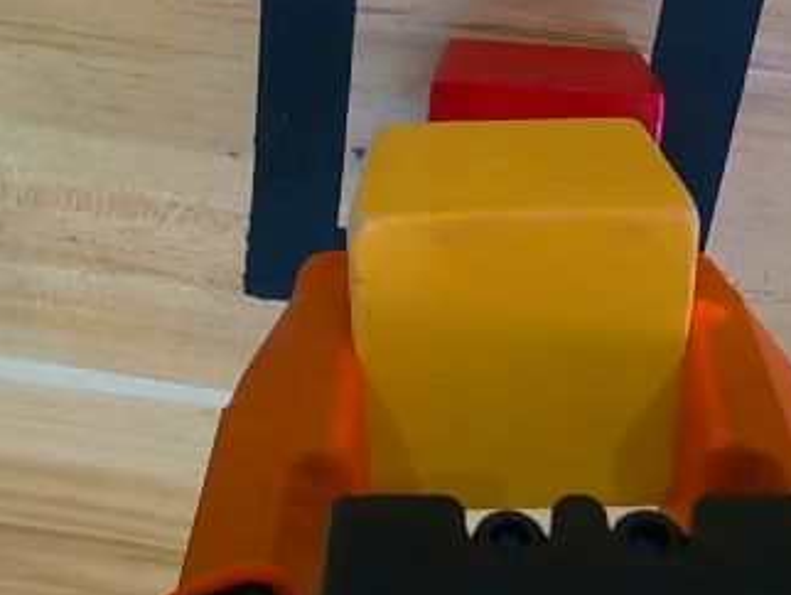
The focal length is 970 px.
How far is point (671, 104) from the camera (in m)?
0.20
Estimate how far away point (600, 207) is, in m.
0.11
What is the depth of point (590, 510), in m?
0.09
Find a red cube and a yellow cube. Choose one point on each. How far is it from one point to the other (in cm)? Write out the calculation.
Red cube: at (487, 77), depth ≈ 16.8 cm
Yellow cube: at (522, 249), depth ≈ 11.3 cm
Difference across the image ≈ 2.9 cm
Depth difference = 16.8 − 11.3 = 5.5 cm
Total distance = √(difference across the image² + depth difference²) = √(2.9² + 5.5²) = 6.2 cm
